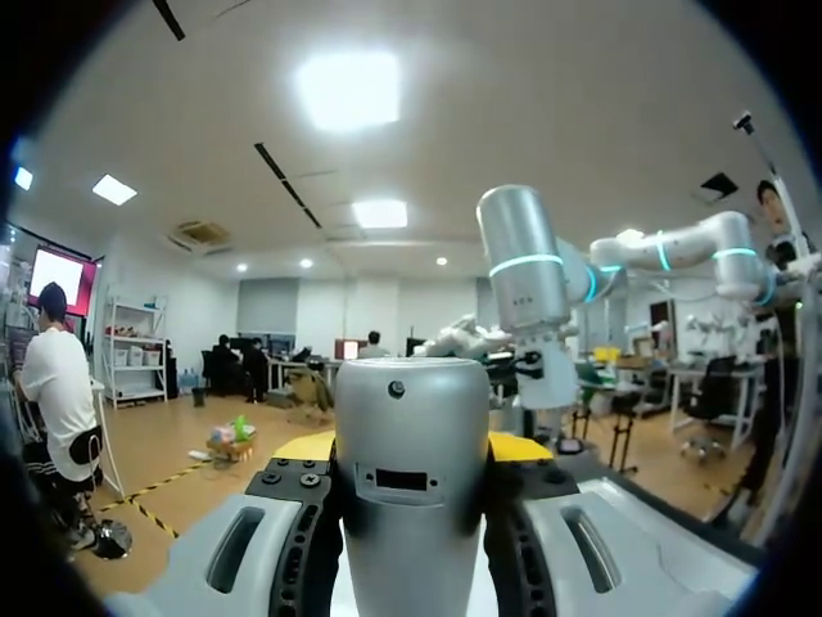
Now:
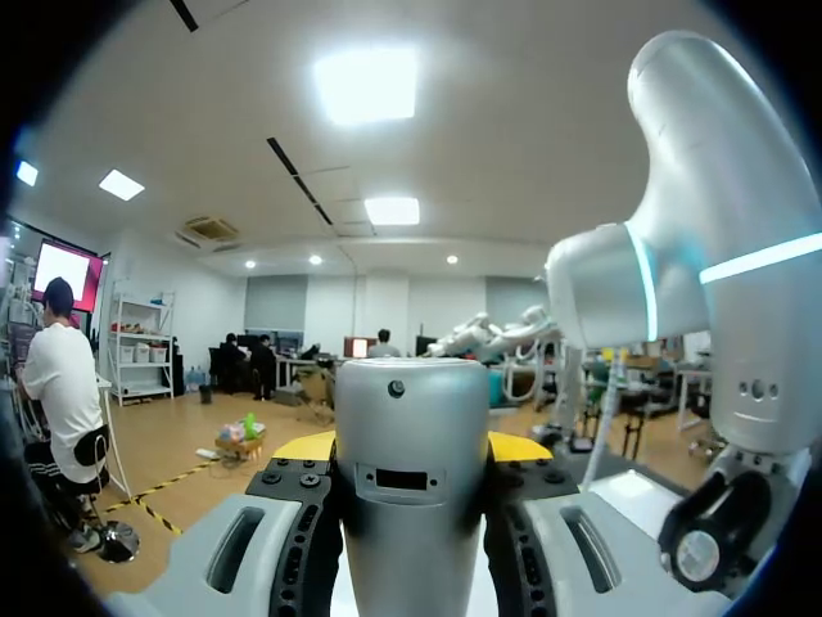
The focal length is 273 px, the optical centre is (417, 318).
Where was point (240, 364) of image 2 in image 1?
[233, 367]
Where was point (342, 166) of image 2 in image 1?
[329, 170]
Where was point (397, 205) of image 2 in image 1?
[385, 208]
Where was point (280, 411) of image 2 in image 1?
[272, 414]
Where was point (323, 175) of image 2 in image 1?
[310, 179]
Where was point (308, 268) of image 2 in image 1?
[299, 271]
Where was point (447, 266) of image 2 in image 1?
[437, 268]
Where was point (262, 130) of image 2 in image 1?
[249, 136]
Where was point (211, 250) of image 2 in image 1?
[202, 253]
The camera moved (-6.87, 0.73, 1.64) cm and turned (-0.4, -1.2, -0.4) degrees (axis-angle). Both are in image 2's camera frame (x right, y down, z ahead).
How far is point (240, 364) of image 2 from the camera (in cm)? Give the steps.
Same point in image 1: (233, 367)
Lens distortion: too large to triangulate
Estimated depth ~ 423.2 cm
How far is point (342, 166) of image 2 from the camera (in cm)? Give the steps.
Same point in image 1: (329, 170)
Lens distortion: too large to triangulate
Estimated depth ~ 215.6 cm
